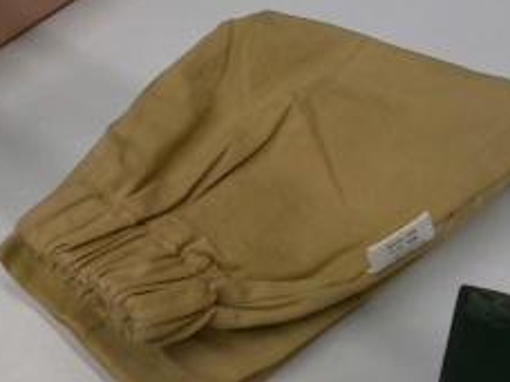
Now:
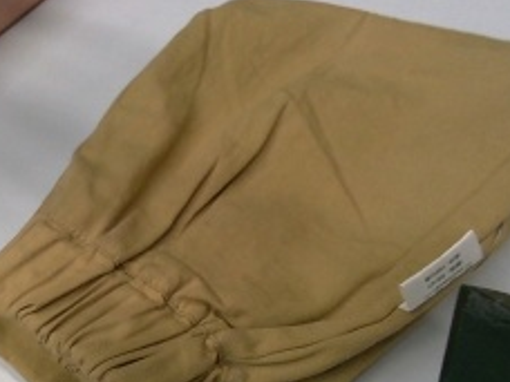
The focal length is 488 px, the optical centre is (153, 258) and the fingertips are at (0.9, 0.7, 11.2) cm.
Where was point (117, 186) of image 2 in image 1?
[143, 158]
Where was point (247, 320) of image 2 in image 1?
[243, 273]
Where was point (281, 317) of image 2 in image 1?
[271, 273]
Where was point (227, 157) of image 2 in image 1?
[237, 144]
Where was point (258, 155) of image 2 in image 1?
[264, 145]
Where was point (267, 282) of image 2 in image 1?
[262, 246]
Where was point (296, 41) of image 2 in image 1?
[305, 54]
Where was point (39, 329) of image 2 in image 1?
[71, 264]
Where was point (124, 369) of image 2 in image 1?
[142, 296]
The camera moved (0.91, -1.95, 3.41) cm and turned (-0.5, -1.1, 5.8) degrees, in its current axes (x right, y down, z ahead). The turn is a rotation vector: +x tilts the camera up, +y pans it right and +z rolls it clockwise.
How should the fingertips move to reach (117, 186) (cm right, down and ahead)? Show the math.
In image 1: (143, 158)
Lens distortion: small
With the camera's turn undone = (143, 158) rotated by (0.5, 1.1, -5.8) degrees = (142, 155)
Parallax in y = 155 - 186 = -31 px
Pixels from centre = 155 - 258 = -103 px
Depth = (focal length * move down - pixels from centre * move ahead) / parallax = (488 * (-1.95) - (-103) * 3.41) / (-31) = (-951.6 - (-351.23)) / (-31) = -600.37 / (-31) = 19.4 cm
Right of the camera = (x - centre x) * depth / focal length = (117 - 153) * 19.4 / 488 = -1.4 cm
Down from the camera = (y - centre y) * depth / focal length = (186 - 258) * 19.4 / 488 = -2.9 cm
Offset = (right, down, depth) - fingertips = (-1.4, -2.9, 19.4) - (0.9, 0.7, 11.2) = (-2.3, -3.6, 8.2) cm
Between the fingers? no
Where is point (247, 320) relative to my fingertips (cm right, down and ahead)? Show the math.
In image 1: (243, 273)
Lens distortion: small
With the camera's turn undone = (243, 273) rotated by (0.5, 1.1, -5.8) degrees = (254, 259)
Parallax in y = 259 - 320 = -61 px
Pixels from centre = 259 - 258 = 1 px
Depth = (focal length * move down - pixels from centre * move ahead) / parallax = (488 * (-1.95) - 1 * 3.41) / (-61) = (-951.6 - 3.41) / (-61) = -955.01 / (-61) = 15.7 cm
Right of the camera = (x - centre x) * depth / focal length = (247 - 153) * 15.7 / 488 = 3.0 cm
Down from the camera = (y - centre y) * depth / focal length = (320 - 258) * 15.7 / 488 = 2.0 cm
Offset = (right, down, depth) - fingertips = (3.0, 2.0, 15.7) - (0.9, 0.7, 11.2) = (2.1, 1.3, 4.5) cm
Between the fingers? no
